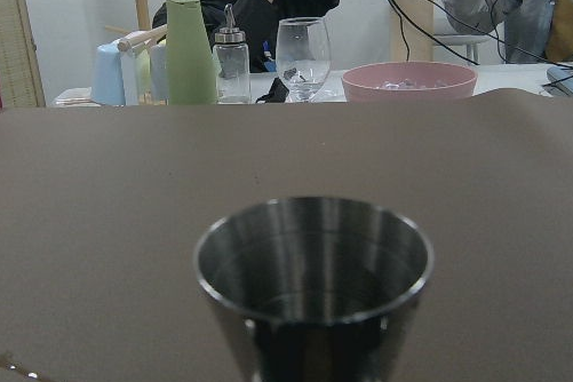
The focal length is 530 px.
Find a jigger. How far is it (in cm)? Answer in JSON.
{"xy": [311, 280], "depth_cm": 12.7}
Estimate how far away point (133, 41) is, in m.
0.807
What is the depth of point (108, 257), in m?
0.336
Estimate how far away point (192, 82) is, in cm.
73.2
